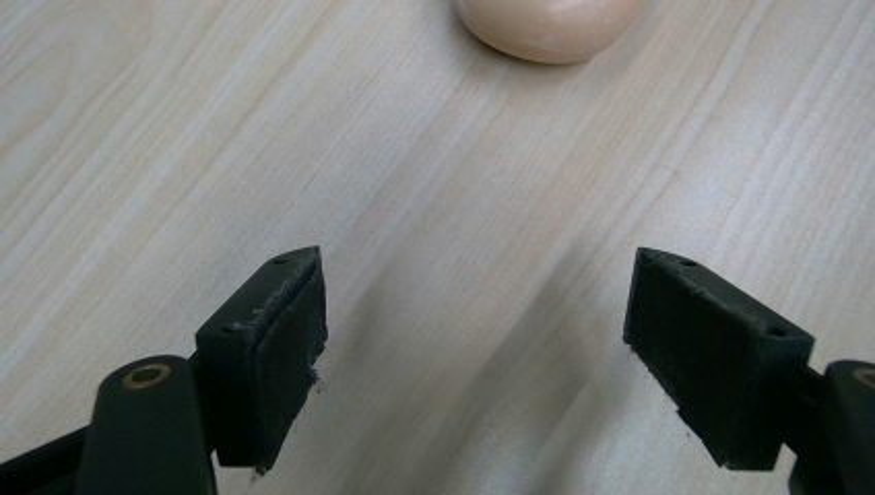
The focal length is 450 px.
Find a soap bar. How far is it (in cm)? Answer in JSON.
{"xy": [547, 31], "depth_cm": 11.6}
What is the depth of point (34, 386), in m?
0.121
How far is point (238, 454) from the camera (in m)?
0.069
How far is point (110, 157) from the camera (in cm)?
13.1
